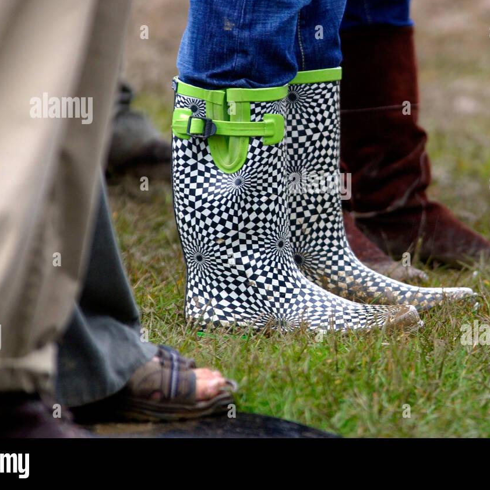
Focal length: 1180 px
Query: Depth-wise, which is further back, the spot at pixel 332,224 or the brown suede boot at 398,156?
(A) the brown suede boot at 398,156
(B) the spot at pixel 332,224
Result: A
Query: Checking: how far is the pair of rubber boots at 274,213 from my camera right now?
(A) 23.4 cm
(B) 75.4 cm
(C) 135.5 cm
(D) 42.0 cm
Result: C
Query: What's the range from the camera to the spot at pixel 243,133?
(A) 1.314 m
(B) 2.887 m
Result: A
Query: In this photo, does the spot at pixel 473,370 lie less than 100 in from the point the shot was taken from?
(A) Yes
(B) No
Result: A
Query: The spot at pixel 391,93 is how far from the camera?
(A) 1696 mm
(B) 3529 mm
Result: A
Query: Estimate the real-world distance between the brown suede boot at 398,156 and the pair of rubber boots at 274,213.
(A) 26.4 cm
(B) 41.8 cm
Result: B
